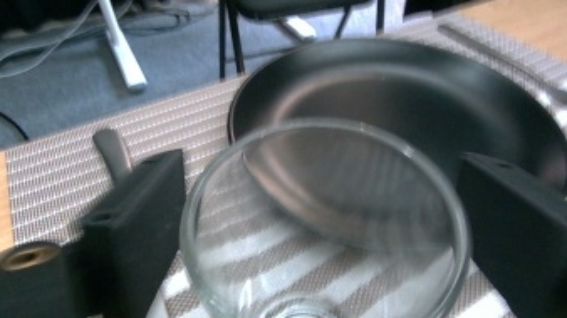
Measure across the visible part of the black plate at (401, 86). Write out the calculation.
Real size ≈ 21.1 cm
Opposite edges: (247, 78), (564, 136)
Size in pixels = √((564 - 247)² + (136 - 78)²) = 322 px
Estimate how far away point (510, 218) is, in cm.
7.9
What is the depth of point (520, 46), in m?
0.36
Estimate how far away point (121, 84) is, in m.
1.39
